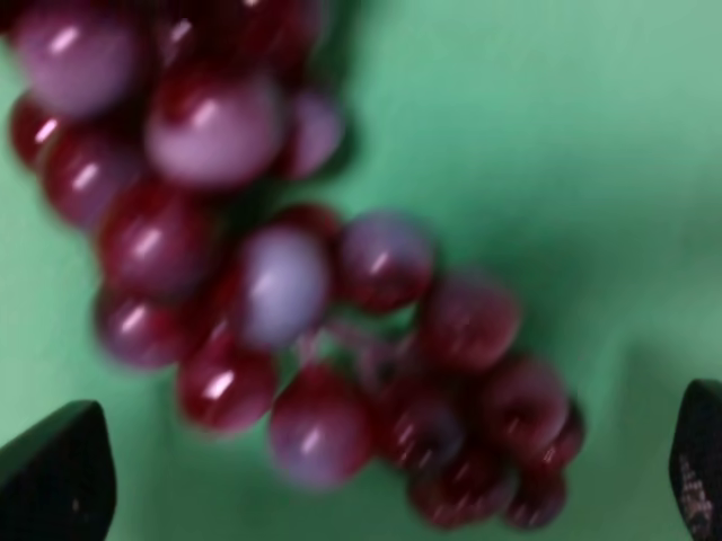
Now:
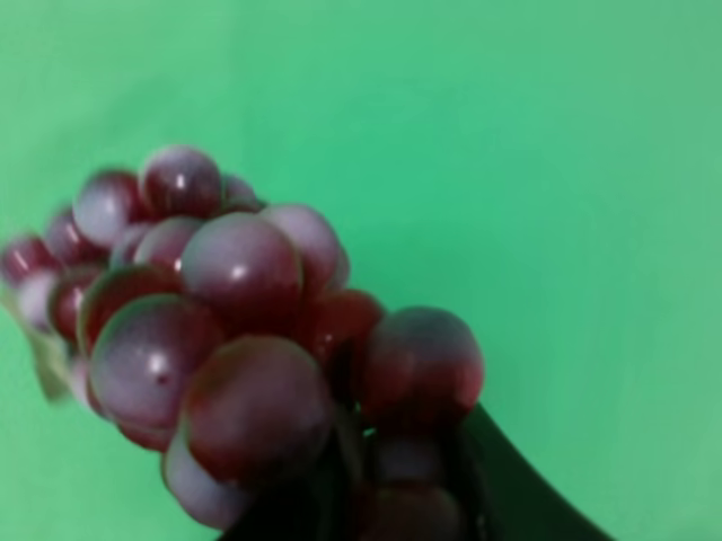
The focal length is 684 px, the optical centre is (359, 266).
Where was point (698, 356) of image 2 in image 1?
out of view
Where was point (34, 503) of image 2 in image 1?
out of view
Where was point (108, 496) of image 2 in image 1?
out of view
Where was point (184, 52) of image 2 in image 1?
[685, 156]
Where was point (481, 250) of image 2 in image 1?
out of view
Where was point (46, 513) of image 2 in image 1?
out of view
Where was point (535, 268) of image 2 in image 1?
out of view
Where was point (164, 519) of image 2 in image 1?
out of view
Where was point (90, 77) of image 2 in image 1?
[492, 170]
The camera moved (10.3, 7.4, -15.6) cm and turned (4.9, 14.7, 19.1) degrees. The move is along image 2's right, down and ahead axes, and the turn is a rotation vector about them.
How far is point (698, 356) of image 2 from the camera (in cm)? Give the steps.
In image 1: out of view, so can't triangulate
Depth ≈ 53.5 cm
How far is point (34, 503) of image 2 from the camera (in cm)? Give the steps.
In image 1: out of view, so can't triangulate
Depth ≈ 32.6 cm
